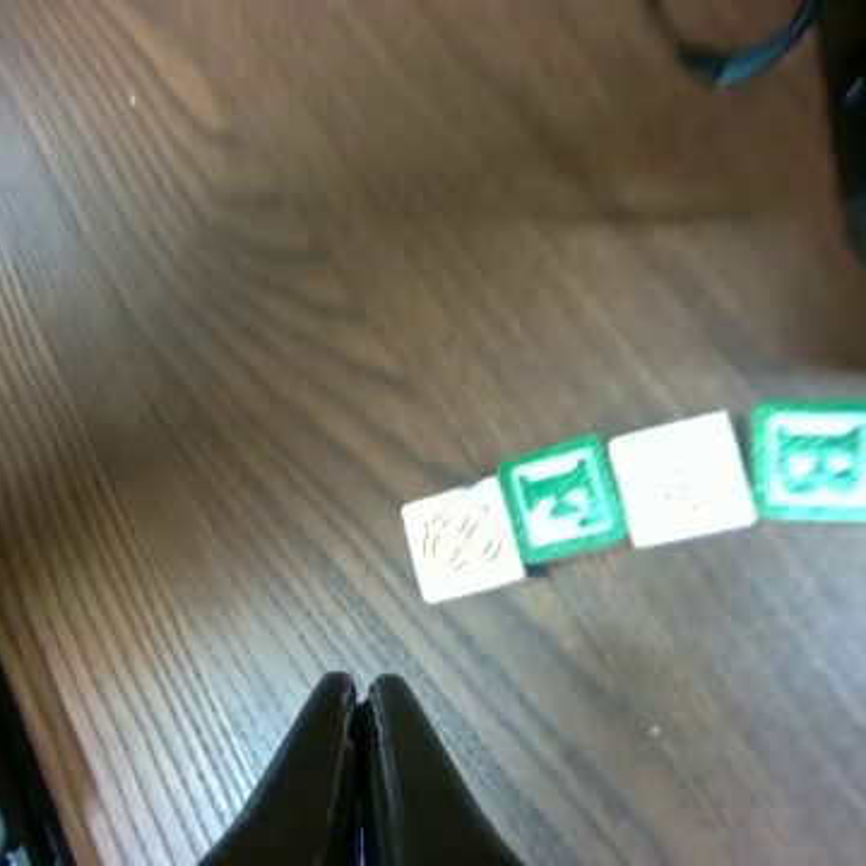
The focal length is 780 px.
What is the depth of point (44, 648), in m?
0.312
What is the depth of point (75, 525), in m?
0.317
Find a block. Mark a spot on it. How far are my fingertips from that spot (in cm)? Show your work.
Where the fingertips would meet: at (357, 716), depth ≈ 9.5 cm
Block: at (679, 465), depth ≈ 20.3 cm
Forward = object depth - fingertip depth = 20.3 - 9.5 = 10.8 cm
Right of the fingertips ≈ 8.4 cm
Down from the fingertips ≈ -2.6 cm
Total distance = sqrt(forward^2 + right^2 + down^2) = sqrt(10.8^2 + 8.4^2 + (-2.6)^2) = 13.9 cm
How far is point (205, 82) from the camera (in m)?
0.331
